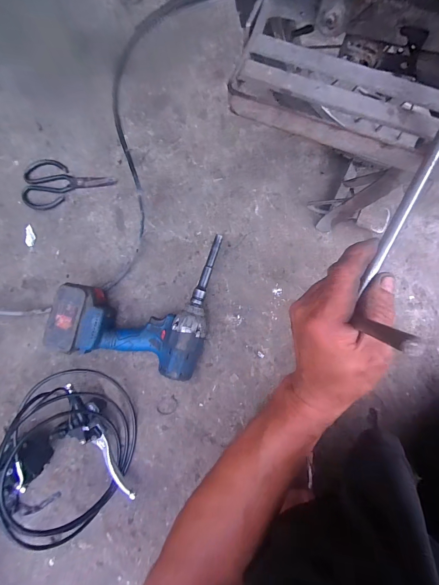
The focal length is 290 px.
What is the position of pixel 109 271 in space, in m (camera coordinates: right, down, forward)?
(-0.211, -0.041, 0.553)

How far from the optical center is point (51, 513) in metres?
0.500

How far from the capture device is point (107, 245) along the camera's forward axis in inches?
22.28

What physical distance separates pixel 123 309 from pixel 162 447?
260mm

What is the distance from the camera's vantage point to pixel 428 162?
0.209m

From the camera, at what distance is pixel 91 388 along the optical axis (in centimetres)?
54.3

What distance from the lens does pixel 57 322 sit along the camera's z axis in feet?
1.531

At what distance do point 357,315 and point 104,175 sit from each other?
0.559 m

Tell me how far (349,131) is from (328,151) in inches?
1.72

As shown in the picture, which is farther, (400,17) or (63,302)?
(63,302)

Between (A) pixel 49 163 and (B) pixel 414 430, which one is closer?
(B) pixel 414 430

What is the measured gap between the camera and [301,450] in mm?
233

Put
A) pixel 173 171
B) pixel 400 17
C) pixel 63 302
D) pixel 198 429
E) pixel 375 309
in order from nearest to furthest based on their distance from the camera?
pixel 375 309
pixel 400 17
pixel 63 302
pixel 198 429
pixel 173 171

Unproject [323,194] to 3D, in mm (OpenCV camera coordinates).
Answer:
(195, -184, 540)

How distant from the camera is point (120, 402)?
0.519 meters

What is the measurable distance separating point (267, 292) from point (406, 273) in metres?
0.261

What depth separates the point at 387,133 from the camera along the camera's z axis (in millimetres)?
482

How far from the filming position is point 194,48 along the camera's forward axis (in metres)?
0.625

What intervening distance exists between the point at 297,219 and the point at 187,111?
13.22 inches

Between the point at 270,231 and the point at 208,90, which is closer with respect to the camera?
the point at 270,231

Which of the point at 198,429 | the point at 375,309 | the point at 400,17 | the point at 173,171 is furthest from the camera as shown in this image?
the point at 173,171

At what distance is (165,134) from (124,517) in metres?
0.729

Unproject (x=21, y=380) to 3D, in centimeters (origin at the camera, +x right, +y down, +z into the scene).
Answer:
(-37.1, 16.5, 54.0)
